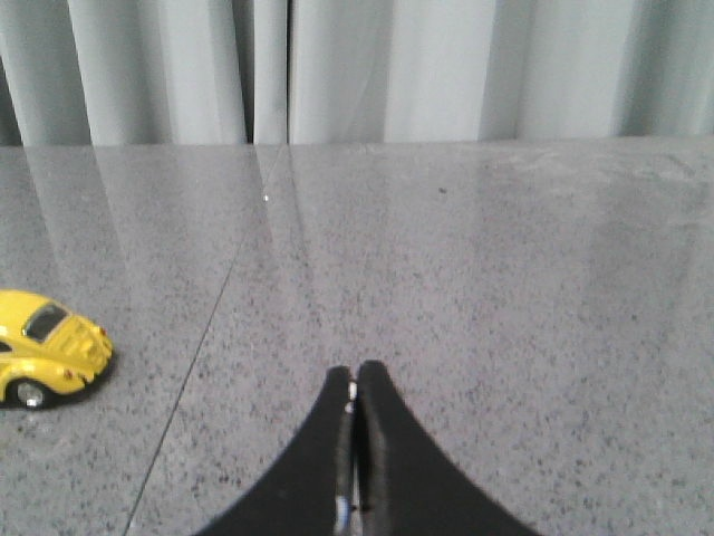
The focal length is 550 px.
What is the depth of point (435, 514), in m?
0.064
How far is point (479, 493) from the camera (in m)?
0.069
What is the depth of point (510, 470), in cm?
21.1
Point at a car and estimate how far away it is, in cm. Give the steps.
Pixel: (56, 351)
Opposite edges: (56, 302), (56, 396)
Size in pixels = 396 - 302 = 94 px
Real size ~ 4.6 cm
Distance from the camera = focal length * real size / size in pixels = 550 * 4.6 / 94 = 26.9 cm
